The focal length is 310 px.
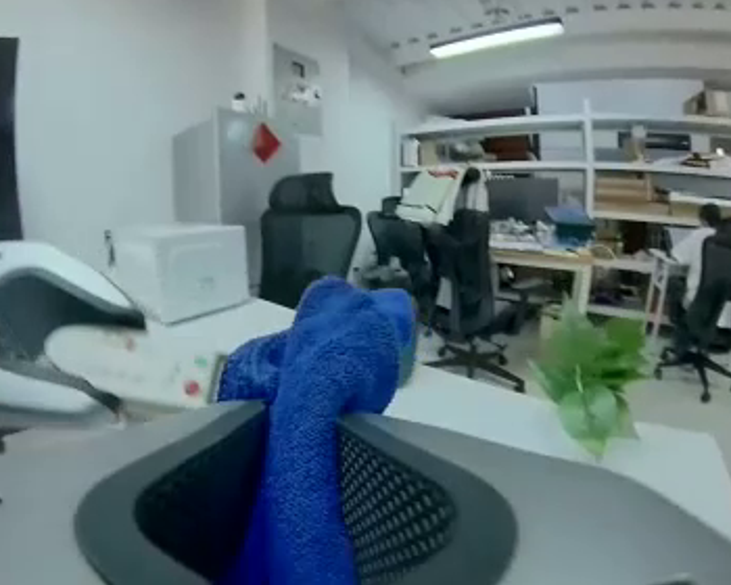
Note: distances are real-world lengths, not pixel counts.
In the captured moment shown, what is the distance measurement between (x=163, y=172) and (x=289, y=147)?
73.6 cm

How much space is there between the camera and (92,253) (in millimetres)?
1212

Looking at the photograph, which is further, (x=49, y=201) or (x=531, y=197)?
(x=531, y=197)

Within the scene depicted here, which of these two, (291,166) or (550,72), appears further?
(550,72)

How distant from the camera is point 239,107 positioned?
1.291 m

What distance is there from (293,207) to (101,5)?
156.5cm

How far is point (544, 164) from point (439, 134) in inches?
46.58

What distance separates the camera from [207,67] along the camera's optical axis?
148.9 cm

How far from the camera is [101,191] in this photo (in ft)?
3.876

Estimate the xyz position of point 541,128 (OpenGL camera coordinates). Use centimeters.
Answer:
(183.2, 156.9, -279.8)

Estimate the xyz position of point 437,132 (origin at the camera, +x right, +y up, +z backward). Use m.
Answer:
(0.839, 1.719, -3.211)

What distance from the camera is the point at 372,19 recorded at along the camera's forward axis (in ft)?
8.105

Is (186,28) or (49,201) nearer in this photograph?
(49,201)

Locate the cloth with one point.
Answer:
(308, 515)

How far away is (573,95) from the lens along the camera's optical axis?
3.863 meters

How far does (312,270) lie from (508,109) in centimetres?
468.7

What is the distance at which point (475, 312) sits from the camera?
1651 millimetres

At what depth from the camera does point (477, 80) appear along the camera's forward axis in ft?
10.286
